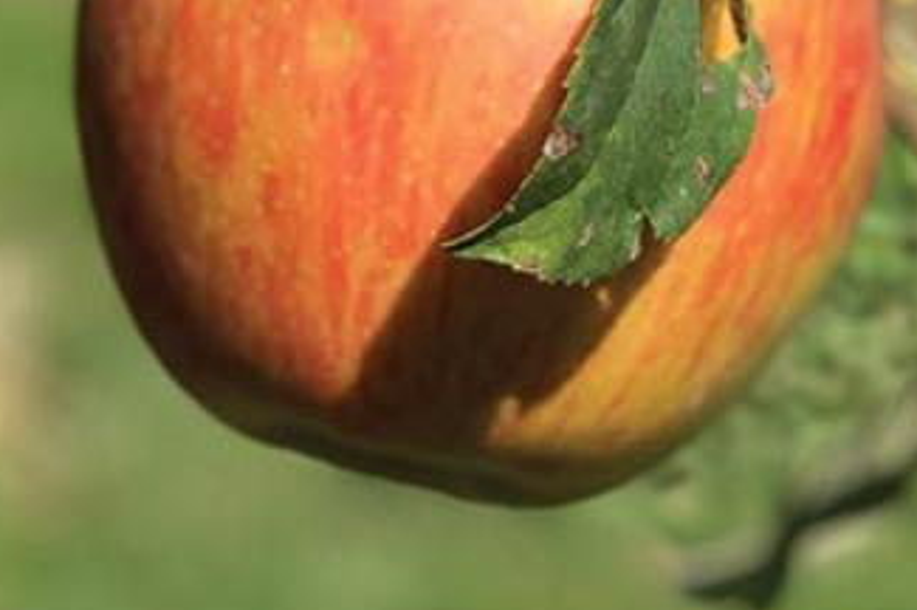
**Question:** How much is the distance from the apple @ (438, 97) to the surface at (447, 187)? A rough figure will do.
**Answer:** Roughly 9 mm.

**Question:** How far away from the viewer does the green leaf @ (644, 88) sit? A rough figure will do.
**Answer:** Roughly 424 mm.

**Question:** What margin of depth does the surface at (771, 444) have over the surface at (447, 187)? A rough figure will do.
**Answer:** Roughly 120 mm.

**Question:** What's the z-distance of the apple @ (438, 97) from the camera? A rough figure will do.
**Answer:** Roughly 449 mm.

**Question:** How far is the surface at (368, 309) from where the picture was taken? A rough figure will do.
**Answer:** Roughly 456 mm.

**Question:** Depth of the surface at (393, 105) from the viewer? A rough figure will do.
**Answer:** Roughly 450 mm.

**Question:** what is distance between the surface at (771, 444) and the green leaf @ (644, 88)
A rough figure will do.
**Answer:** Roughly 154 mm.

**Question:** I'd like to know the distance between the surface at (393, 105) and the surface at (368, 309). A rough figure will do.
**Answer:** Roughly 21 mm.

